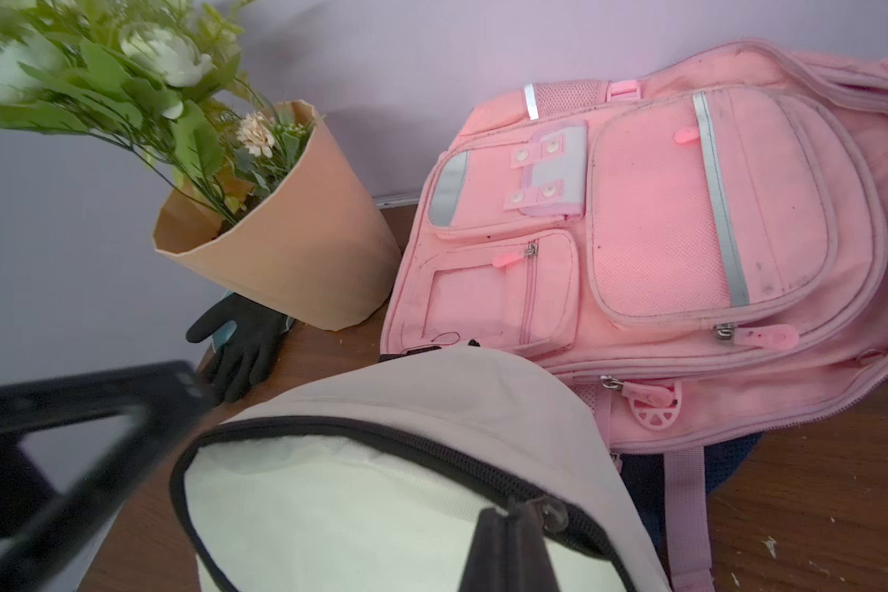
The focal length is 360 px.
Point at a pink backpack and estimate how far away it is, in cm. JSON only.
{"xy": [711, 233], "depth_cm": 26.4}
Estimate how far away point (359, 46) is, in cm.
41.8
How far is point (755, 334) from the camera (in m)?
0.228
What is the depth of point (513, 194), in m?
0.359
